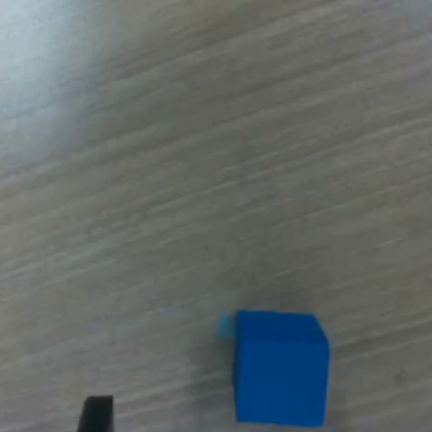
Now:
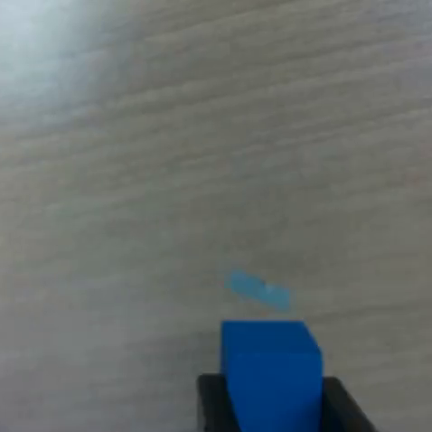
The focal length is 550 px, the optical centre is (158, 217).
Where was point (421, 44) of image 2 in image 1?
[385, 59]
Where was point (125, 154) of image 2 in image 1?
[94, 205]
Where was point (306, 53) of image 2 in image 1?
[266, 83]
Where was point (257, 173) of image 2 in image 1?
[231, 211]
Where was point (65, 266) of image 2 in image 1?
[47, 326]
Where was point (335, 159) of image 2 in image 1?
[311, 187]
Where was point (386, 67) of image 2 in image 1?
[350, 87]
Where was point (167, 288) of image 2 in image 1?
[155, 338]
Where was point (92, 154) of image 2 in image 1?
[61, 209]
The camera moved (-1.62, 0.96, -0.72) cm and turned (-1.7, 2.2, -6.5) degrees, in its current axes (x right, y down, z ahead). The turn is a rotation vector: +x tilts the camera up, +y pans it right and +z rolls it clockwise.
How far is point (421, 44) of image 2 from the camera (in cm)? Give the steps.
Match in image 1: (385, 59)
Lens distortion: small
With the camera's turn undone = (385, 59) rotated by (1.7, -2.2, 6.5) degrees = (380, 69)
Shift in x = 380 − 421 = -41 px
Pixels from centre = 380 − 158 = 222 px
Depth = (focal length × move right − pixels from centre × move ahead) / shift = (550 × (-1.62) − 222 × (-0.72)) / (-41) = (-891 − (-159.84)) / (-41) = -731.16 / (-41) = 17.8 cm
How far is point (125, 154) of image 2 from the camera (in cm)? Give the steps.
Match in image 1: (94, 205)
Lens distortion: small
With the camera's turn undone = (94, 205) rotated by (1.7, -2.2, 6.5) degrees = (75, 180)
Shift in x = 75 − 125 = -50 px
Pixels from centre = 75 − 158 = -83 px
Depth = (focal length × move right − pixels from centre × move ahead) / shift = (550 × (-1.62) − (-83) × (-0.72)) / (-50) = (-891 − 59.76) / (-50) = -950.76 / (-50) = 19.0 cm
